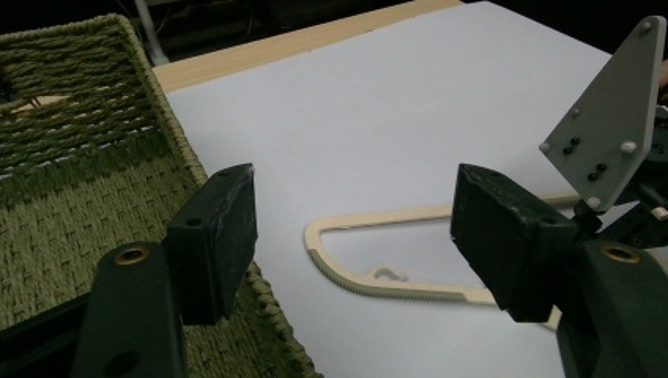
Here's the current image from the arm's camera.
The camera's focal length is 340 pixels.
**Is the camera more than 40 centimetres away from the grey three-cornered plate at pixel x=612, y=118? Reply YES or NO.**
NO

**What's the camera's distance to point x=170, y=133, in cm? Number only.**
19

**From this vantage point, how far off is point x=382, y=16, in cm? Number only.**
61

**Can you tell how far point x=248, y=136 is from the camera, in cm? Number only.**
36

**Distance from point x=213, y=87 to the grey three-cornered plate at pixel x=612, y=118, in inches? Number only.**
15

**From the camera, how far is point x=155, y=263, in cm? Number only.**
7

